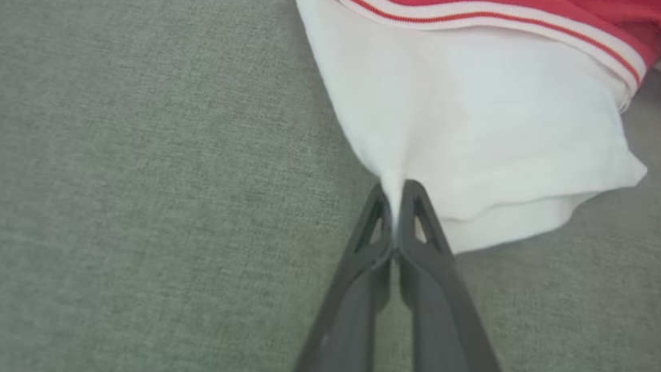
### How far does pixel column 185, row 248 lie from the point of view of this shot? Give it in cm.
approx. 13.2cm

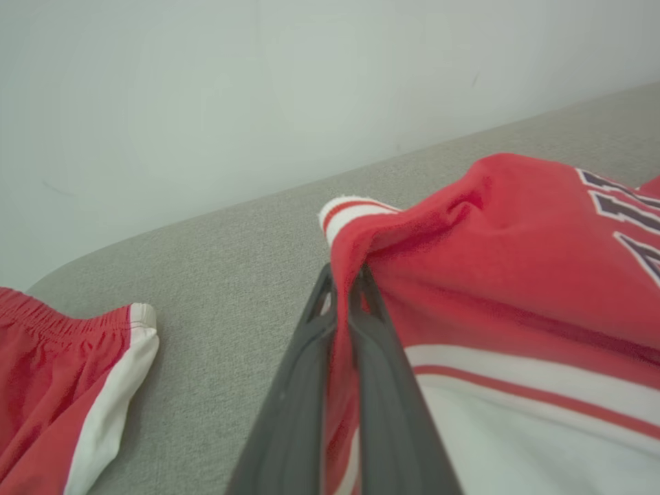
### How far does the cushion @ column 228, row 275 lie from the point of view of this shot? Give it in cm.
approx. 25.9cm

